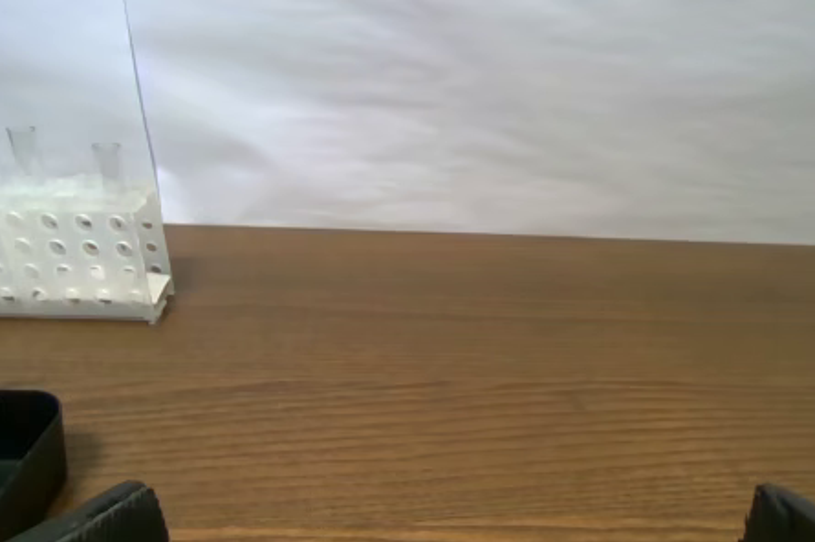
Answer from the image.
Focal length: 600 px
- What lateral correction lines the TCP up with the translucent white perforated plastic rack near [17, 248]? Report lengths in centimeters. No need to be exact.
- 32 centimetres left
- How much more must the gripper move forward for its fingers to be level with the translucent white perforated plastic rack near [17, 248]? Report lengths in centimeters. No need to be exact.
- Approx. 28 centimetres
